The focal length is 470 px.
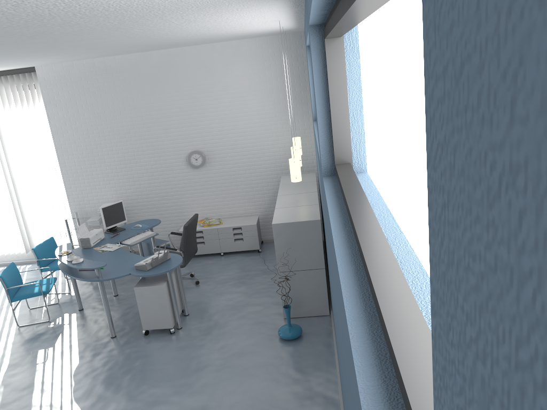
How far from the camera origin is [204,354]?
4898 millimetres

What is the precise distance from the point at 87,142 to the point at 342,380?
5.97 meters

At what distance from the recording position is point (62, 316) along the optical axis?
6.12 m

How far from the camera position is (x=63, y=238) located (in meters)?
8.18

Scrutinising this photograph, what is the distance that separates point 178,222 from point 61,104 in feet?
8.51

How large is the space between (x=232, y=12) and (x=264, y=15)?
566 millimetres

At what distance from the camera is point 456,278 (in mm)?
196

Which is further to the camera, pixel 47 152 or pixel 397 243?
pixel 47 152

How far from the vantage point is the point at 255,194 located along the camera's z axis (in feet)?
25.1

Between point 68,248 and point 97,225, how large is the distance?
67.5 inches

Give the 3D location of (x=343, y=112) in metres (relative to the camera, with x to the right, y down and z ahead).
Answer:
(0.44, -0.58, 2.99)

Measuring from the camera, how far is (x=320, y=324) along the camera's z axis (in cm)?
519

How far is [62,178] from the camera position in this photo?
7777 millimetres

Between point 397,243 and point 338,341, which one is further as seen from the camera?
point 338,341

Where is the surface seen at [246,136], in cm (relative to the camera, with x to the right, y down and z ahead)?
(-42, -106, 740)

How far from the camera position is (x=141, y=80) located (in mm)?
7254

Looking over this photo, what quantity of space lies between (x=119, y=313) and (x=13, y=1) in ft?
14.5

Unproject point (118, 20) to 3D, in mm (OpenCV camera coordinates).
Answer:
(-1112, -1331, 3408)

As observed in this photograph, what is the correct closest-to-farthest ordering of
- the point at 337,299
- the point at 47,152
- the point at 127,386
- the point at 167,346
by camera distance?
1. the point at 337,299
2. the point at 127,386
3. the point at 167,346
4. the point at 47,152

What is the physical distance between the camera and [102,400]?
4.36 metres

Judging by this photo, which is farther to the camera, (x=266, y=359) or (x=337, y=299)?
(x=266, y=359)

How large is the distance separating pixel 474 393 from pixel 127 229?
7042 millimetres

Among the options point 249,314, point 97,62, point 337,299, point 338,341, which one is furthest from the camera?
point 97,62
